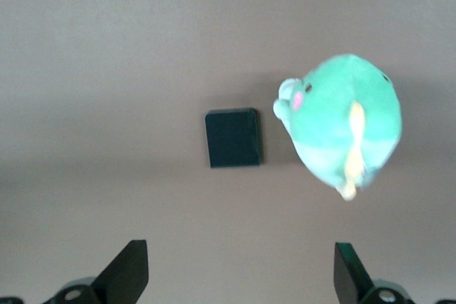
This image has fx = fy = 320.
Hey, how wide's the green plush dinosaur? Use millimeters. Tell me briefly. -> roughly 103 mm
